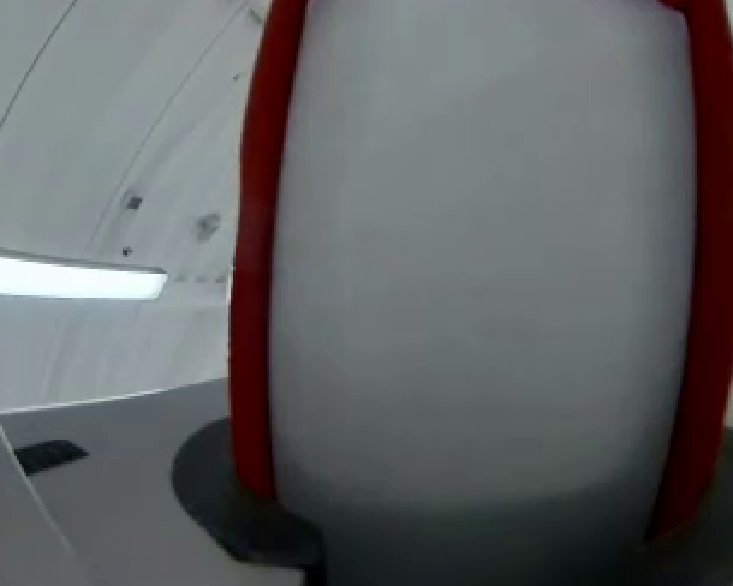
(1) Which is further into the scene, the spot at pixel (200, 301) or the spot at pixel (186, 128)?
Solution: The spot at pixel (200, 301) is further.
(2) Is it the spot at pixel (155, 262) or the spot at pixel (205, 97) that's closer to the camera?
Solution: The spot at pixel (205, 97) is closer to the camera.
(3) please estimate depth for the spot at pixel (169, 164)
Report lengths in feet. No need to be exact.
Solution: Looks like 7 feet.
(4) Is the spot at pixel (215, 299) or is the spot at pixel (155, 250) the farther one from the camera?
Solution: The farther one is the spot at pixel (215, 299).
